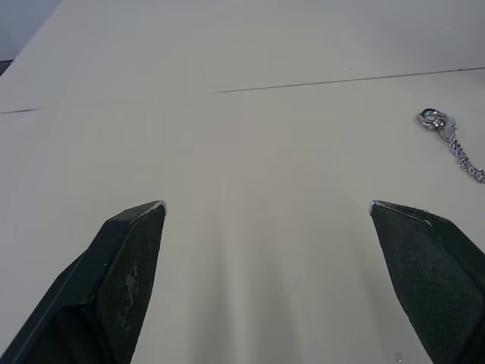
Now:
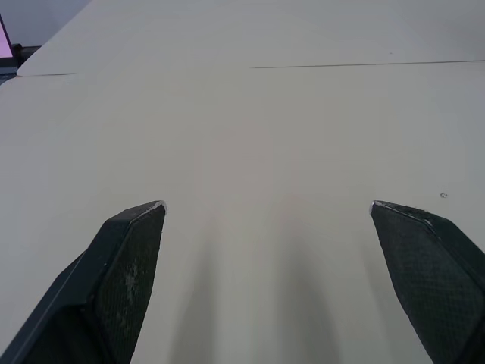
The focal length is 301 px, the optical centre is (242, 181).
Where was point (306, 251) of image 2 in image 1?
[281, 285]
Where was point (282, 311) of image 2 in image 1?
[262, 348]
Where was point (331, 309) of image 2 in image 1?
[306, 341]
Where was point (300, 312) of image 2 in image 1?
[279, 347]
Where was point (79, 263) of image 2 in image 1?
on the gripper
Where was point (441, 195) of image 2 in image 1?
hidden
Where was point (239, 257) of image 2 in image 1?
[218, 297]
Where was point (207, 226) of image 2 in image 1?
[186, 267]
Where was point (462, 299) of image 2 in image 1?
on the gripper
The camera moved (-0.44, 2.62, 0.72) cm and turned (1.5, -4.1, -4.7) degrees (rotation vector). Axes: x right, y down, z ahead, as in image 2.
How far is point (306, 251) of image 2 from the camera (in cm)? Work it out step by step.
Match in image 1: (281, 285)
Lens distortion: small
Without the rotation = (281, 285) rotated by (-1.5, 4.1, 4.7) degrees = (294, 299)
Shift in y = 299 - 251 = 48 px
Pixels from centre = 299 - 181 = 118 px
Depth = (focal length * move down - pixels from centre * move ahead) / shift = (301 * 2.62 - 118 * 0.72) / 48 = (788.62 - 84.96) / 48 = 703.66 / 48 = 14.7 cm
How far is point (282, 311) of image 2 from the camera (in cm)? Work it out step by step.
Match in image 1: (262, 348)
Lens distortion: small
Without the rotation = (262, 348) rotated by (-1.5, 4.1, 4.7) degrees = (270, 361)
Shift in y = 361 - 311 = 50 px
Pixels from centre = 361 - 181 = 180 px
Depth = (focal length * move down - pixels from centre * move ahead) / shift = (301 * 2.62 - 180 * 0.72) / 50 = (788.62 - 129.6) / 50 = 659.02 / 50 = 13.2 cm
